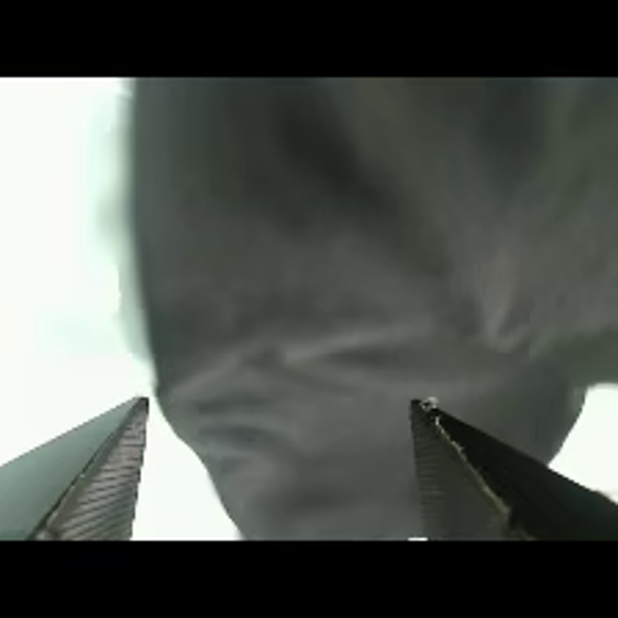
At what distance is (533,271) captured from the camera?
257 millimetres

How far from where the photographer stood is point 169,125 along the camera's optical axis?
0.484ft

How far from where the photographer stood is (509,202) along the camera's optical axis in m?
0.221

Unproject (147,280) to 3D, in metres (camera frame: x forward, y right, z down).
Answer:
(0.173, -0.037, -0.010)

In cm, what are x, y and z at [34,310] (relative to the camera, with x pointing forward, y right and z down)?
(16.3, -6.2, -0.2)

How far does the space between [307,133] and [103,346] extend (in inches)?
3.08

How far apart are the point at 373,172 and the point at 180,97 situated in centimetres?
6.2

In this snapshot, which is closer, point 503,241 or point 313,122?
point 313,122

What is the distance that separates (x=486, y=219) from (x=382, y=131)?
0.209 ft

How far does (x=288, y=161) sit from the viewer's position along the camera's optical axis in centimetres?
16.8

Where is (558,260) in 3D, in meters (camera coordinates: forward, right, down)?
(0.260, 0.106, -0.023)

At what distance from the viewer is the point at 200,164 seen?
0.517 feet

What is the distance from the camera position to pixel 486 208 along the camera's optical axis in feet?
0.713

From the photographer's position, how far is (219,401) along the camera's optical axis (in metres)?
0.219

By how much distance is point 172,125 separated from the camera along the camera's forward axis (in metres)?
0.148

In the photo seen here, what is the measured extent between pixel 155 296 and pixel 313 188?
51mm

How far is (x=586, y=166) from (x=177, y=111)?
0.495 feet

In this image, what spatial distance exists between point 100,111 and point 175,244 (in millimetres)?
40

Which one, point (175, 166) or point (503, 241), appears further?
point (503, 241)

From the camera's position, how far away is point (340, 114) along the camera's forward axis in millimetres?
166
